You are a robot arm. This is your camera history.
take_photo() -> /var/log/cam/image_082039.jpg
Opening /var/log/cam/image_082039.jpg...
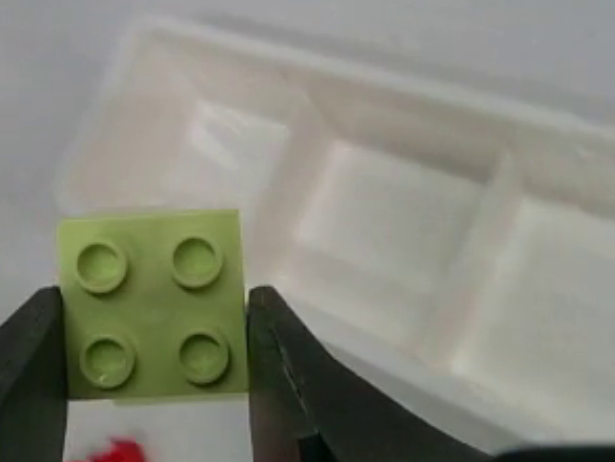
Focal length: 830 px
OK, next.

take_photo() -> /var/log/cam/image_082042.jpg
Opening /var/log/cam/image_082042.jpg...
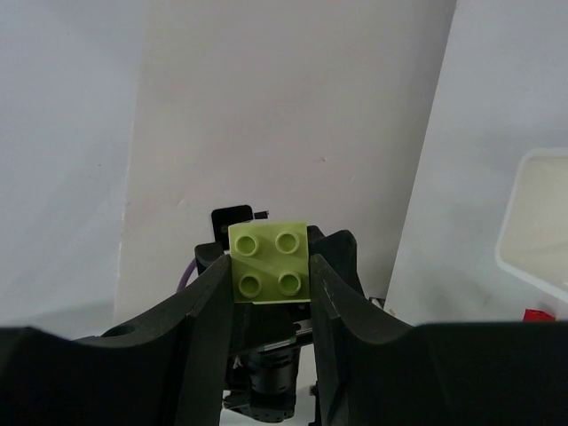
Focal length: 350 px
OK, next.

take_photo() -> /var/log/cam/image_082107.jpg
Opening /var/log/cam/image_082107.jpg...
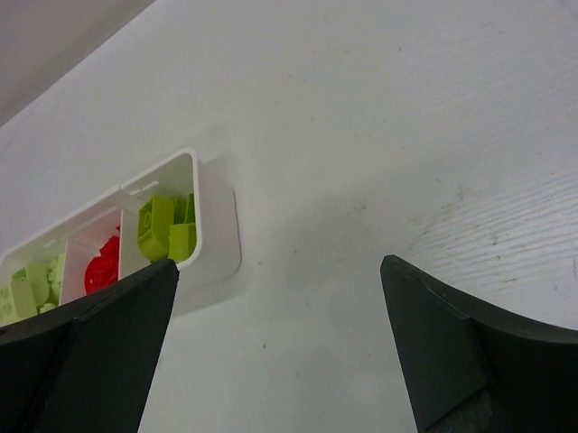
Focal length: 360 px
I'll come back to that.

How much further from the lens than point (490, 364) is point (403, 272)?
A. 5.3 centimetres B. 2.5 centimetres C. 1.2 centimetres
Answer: A. 5.3 centimetres
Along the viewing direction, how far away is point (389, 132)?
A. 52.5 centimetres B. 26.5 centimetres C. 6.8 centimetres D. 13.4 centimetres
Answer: B. 26.5 centimetres
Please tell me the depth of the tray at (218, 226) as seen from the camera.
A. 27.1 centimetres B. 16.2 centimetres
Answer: A. 27.1 centimetres
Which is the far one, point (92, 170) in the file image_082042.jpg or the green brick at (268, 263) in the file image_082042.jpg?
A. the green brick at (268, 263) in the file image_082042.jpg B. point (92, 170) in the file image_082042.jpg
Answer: B. point (92, 170) in the file image_082042.jpg
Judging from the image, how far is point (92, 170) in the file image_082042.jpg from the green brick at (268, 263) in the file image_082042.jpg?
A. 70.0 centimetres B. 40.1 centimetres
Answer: A. 70.0 centimetres
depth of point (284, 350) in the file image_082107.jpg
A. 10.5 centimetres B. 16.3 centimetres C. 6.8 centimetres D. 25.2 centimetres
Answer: D. 25.2 centimetres
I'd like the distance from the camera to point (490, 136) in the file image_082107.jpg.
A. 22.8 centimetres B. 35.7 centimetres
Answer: A. 22.8 centimetres
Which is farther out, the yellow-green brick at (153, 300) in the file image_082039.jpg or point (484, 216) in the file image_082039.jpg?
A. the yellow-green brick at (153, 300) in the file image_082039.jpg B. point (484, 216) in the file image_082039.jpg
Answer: B. point (484, 216) in the file image_082039.jpg
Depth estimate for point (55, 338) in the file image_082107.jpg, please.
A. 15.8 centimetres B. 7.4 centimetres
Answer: B. 7.4 centimetres
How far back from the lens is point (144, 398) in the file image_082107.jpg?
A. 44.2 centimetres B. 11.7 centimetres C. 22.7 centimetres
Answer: B. 11.7 centimetres
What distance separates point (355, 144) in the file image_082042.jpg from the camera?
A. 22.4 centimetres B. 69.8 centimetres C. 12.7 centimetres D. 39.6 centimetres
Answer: B. 69.8 centimetres
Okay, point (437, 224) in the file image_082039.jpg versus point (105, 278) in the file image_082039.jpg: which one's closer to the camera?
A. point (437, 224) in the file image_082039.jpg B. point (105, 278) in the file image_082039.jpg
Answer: B. point (105, 278) in the file image_082039.jpg
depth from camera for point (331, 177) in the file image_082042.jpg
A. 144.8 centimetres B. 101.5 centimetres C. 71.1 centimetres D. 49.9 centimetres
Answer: C. 71.1 centimetres
